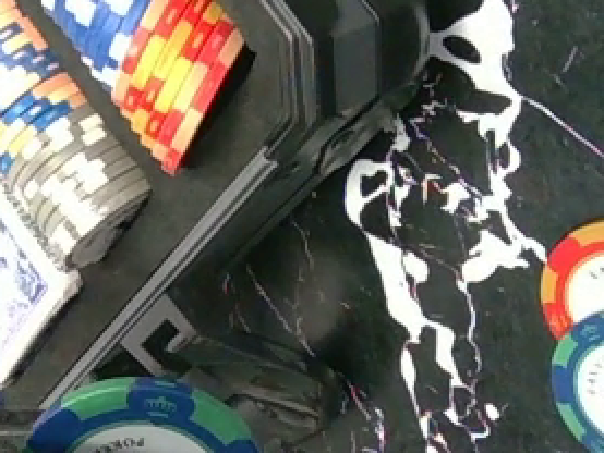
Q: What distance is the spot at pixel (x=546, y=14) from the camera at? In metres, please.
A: 0.204 m.
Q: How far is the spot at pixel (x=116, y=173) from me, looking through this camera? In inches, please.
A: 8.9 in.
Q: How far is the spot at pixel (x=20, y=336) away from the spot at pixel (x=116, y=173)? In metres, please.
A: 0.096 m.
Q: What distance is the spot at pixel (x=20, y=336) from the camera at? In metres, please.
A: 0.296 m.
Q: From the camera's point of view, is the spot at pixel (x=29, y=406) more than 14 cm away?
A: Yes.
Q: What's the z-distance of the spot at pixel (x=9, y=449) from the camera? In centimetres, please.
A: 13.2 cm.
